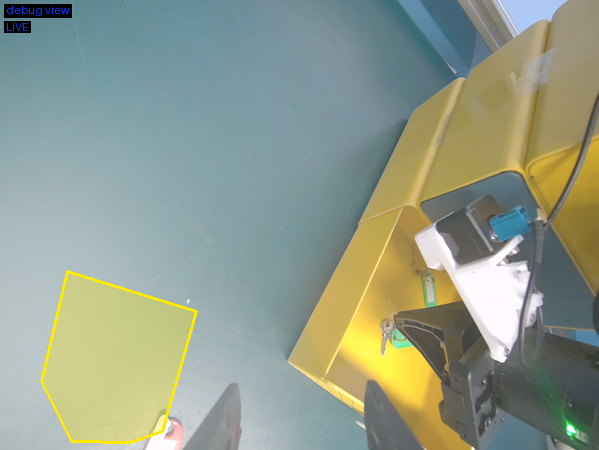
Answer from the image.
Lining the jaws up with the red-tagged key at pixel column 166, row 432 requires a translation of 9.0 cm left and 9.6 cm down.
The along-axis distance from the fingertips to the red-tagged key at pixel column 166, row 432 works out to 3.2 cm.
